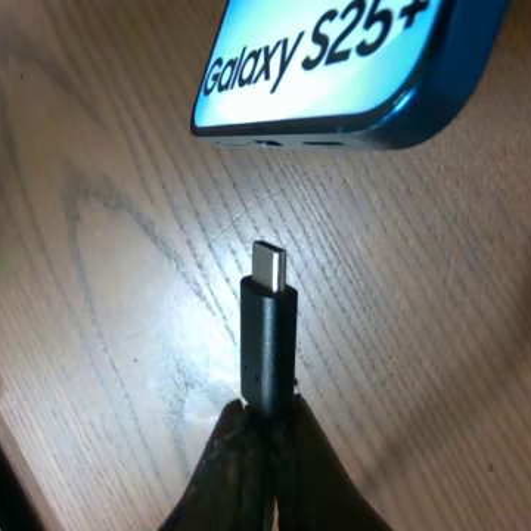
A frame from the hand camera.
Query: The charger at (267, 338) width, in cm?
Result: 1.0
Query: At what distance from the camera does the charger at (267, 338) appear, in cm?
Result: 8.6
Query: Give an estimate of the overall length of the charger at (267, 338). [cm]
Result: 3.1
